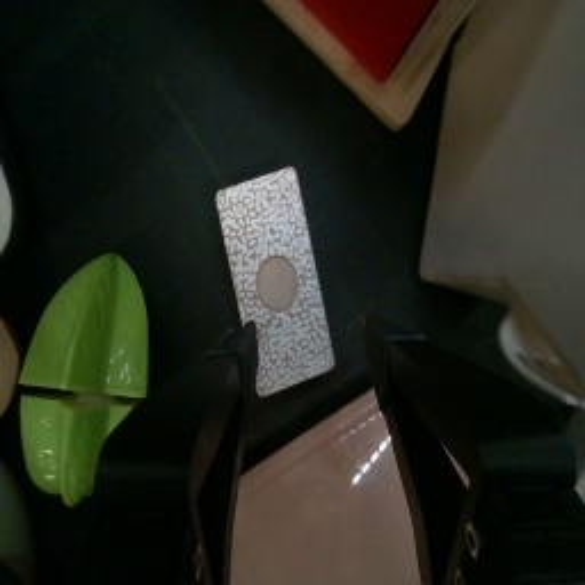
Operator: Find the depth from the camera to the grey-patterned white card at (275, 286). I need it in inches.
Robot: About 6 inches.
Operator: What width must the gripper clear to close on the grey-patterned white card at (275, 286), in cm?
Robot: It's about 3 centimetres across.
